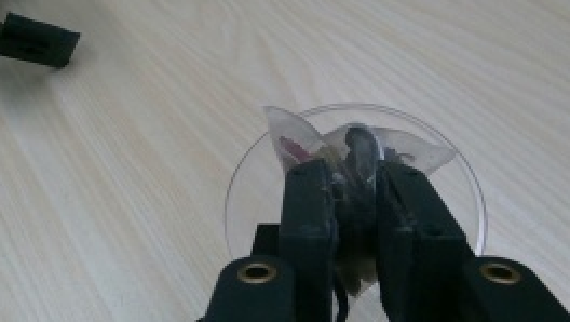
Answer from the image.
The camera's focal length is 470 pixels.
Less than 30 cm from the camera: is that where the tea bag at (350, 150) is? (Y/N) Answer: Y
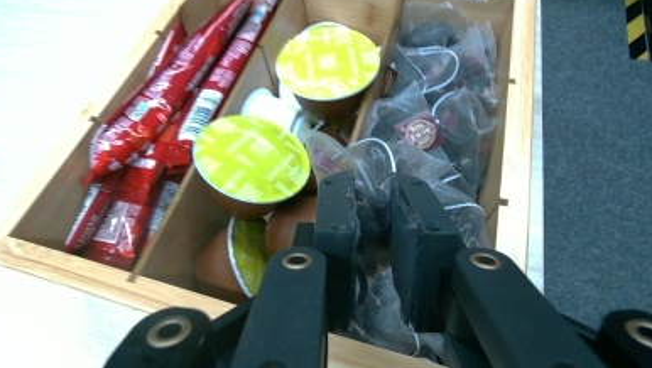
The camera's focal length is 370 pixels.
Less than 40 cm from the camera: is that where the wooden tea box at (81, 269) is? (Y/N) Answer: Y
